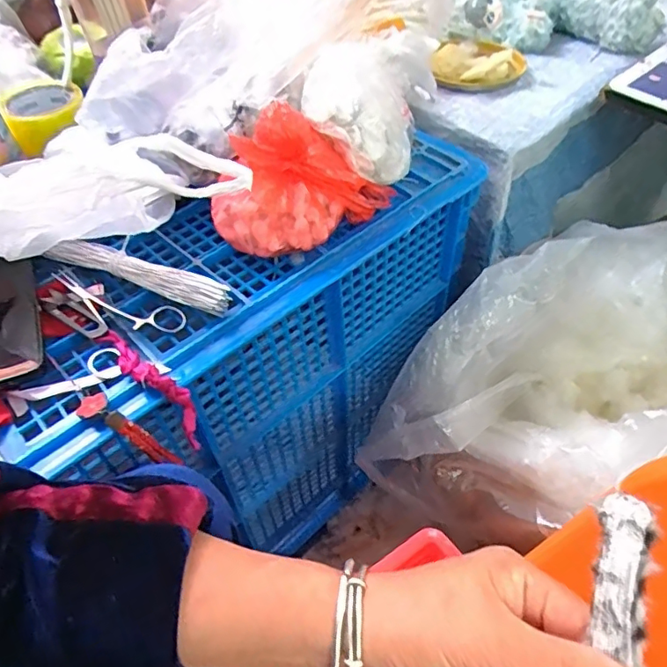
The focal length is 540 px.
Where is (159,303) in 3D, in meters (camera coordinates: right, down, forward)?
(-0.156, -0.027, 0.483)

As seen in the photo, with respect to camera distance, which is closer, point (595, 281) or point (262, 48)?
point (262, 48)

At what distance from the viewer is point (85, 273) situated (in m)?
0.515

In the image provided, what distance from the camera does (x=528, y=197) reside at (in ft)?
2.304

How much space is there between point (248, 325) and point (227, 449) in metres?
0.154

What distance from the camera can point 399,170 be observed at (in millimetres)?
547

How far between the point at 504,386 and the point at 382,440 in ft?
0.498

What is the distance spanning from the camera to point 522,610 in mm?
246

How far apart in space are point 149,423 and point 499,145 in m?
0.489

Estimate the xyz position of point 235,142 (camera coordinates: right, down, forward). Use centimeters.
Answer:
(-9.1, -17.7, 50.1)

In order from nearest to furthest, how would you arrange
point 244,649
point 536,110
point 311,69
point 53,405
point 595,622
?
point 595,622 → point 244,649 → point 53,405 → point 311,69 → point 536,110

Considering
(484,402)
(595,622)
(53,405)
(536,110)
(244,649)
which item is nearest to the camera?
(595,622)

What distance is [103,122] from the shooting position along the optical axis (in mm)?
499

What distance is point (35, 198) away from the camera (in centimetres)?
41.5

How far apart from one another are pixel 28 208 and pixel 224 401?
9.01 inches

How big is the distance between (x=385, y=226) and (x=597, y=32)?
490 mm

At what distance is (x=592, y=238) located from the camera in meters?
0.614

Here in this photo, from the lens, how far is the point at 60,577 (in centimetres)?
28.0

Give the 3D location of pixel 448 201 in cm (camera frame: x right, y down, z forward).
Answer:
(12.1, -13.9, 56.9)

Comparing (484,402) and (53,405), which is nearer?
(53,405)

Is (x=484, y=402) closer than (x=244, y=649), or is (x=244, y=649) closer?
(x=244, y=649)

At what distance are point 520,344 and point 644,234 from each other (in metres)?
0.223

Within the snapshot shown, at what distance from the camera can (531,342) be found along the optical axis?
64.6 cm
